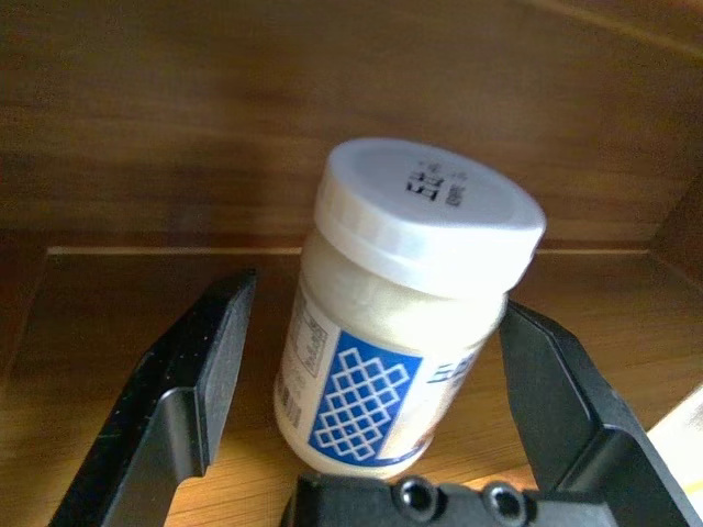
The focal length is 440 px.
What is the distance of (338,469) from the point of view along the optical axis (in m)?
0.12

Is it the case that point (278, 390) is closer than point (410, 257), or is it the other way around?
point (410, 257)

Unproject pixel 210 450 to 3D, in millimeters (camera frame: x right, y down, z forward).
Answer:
(-25, 32, 75)

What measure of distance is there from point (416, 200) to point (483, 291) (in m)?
0.02

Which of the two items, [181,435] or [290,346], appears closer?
[181,435]

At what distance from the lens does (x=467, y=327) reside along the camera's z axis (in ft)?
0.33

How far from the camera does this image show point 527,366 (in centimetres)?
9.3

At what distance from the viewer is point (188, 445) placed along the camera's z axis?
74 millimetres

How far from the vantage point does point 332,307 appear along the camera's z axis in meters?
0.10

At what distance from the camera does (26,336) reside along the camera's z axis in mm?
144

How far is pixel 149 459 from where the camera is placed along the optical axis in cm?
6.4

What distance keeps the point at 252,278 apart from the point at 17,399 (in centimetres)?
8.4

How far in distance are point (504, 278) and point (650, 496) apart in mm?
45

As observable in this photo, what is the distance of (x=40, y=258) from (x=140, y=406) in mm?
144

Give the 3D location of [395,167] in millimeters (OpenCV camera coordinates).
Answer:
(11, -23, 104)

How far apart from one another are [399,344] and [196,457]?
48mm

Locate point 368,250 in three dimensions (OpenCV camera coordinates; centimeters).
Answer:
(0.3, -0.3, 8.7)

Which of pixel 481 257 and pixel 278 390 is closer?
pixel 481 257

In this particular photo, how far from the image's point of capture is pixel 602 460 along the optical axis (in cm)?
7.2

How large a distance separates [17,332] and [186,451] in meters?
0.11

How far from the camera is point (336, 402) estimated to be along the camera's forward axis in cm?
11.2

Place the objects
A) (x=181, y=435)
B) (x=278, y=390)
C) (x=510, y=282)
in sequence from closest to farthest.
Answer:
1. (x=181, y=435)
2. (x=510, y=282)
3. (x=278, y=390)

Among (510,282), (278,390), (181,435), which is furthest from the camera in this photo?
(278,390)
